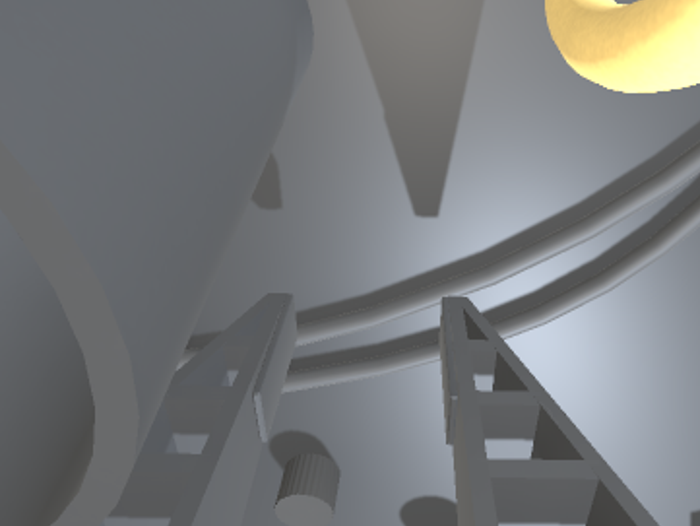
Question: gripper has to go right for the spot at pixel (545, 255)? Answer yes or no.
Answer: yes

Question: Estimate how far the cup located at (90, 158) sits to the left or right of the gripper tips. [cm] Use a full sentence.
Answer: The side-to-side move that centers the gripper on the cup located at (90, 158) is 0.8 cm left.

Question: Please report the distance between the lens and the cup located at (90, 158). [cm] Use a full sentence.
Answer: The distance from the camera to the cup located at (90, 158) is 3.2 cm.

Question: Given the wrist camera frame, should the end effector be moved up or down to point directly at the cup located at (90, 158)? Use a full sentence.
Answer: For the fingers to point right at the cup located at (90, 158), the wrist-cam view says move up.

